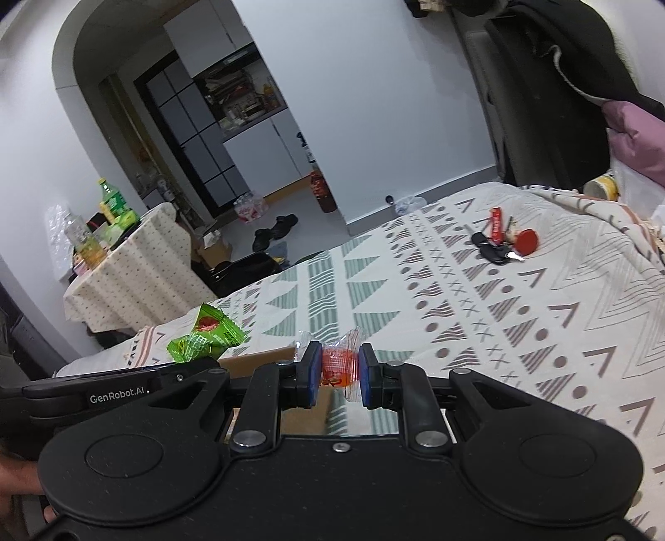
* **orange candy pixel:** (338, 368)
